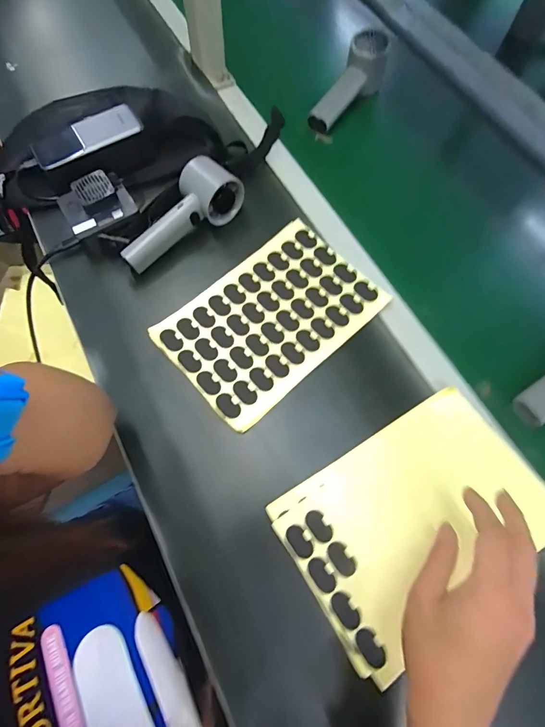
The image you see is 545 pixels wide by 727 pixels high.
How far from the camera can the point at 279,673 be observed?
1.029 ft

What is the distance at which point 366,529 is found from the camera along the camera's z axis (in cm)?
33.6

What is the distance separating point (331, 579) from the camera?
0.320m

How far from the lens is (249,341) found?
0.402m

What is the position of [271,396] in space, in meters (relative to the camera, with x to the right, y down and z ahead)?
(-0.001, 0.034, 0.380)

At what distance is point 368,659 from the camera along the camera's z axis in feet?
0.986

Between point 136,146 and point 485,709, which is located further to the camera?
point 136,146

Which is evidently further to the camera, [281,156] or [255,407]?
[281,156]

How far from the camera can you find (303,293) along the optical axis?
42.1cm

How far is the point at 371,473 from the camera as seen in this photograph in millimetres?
353

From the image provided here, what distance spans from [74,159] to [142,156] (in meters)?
0.083

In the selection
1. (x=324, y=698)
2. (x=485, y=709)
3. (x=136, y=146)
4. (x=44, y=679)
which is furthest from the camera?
(x=136, y=146)

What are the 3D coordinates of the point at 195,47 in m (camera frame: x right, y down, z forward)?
(-0.113, -0.465, 0.545)

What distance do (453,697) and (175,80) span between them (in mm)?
754

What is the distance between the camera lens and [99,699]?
192 mm

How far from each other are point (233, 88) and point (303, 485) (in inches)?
22.13

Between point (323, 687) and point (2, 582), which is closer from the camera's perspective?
point (2, 582)

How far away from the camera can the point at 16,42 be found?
0.882m

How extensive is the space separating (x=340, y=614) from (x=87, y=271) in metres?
0.443

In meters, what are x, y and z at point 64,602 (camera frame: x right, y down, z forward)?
(-0.115, 0.132, 0.204)

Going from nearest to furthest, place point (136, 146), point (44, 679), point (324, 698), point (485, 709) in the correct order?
point (44, 679) < point (485, 709) < point (324, 698) < point (136, 146)

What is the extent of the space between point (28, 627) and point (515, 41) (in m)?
0.942

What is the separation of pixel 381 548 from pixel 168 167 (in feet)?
1.636
